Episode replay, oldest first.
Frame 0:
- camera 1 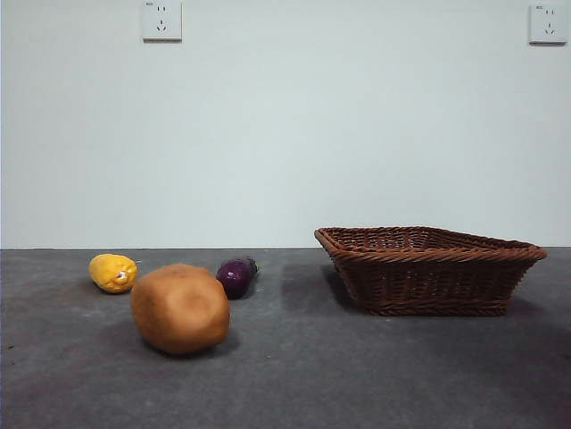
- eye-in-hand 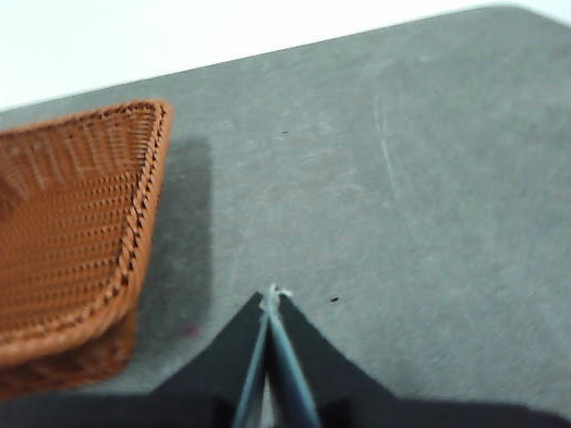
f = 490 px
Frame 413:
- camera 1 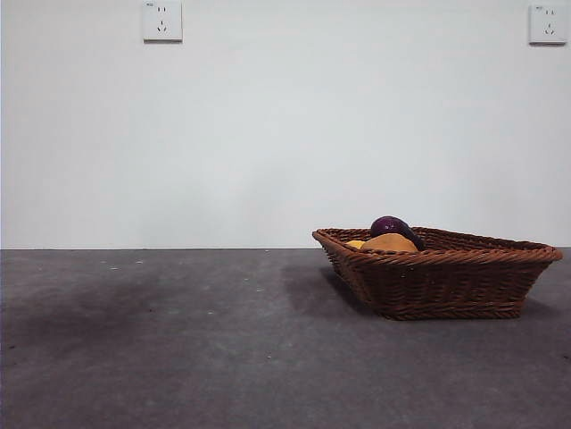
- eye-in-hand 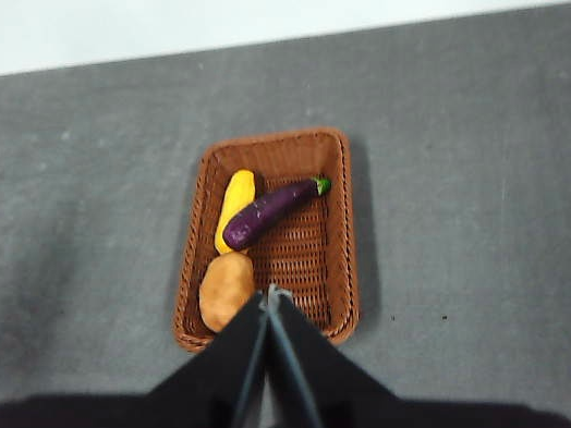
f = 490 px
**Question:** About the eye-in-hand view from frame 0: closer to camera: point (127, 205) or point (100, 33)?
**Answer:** Point (127, 205)

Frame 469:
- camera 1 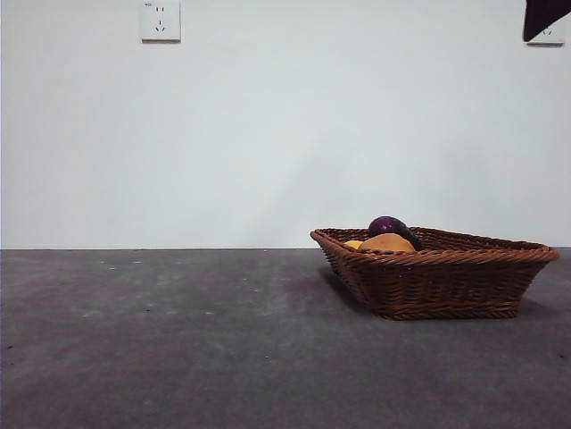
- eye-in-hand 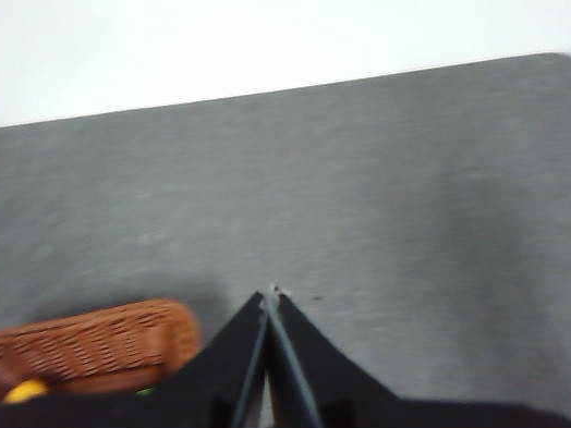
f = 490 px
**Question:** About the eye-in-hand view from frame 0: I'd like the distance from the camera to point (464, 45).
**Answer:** Approximately 60.4 centimeters

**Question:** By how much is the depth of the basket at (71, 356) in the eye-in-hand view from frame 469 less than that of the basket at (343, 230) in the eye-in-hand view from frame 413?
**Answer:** 12.8 centimeters

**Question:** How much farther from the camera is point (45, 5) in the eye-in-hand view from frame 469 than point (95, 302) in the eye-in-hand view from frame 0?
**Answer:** 23.9 centimeters

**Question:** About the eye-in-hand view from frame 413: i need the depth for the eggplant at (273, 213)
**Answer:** Approximately 55.3 centimeters

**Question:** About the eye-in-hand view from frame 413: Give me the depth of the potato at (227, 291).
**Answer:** Approximately 50.4 centimeters

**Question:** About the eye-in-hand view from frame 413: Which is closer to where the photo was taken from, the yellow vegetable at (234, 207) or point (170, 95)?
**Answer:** The yellow vegetable at (234, 207)

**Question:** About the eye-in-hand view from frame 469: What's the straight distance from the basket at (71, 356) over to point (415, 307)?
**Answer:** Approximately 29.9 centimeters

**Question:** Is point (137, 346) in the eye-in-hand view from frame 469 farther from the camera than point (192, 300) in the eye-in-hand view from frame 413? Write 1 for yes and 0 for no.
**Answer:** 0

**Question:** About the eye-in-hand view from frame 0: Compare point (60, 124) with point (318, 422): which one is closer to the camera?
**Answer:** Point (318, 422)

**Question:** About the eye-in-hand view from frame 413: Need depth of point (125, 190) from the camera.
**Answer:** Approximately 71.0 centimeters

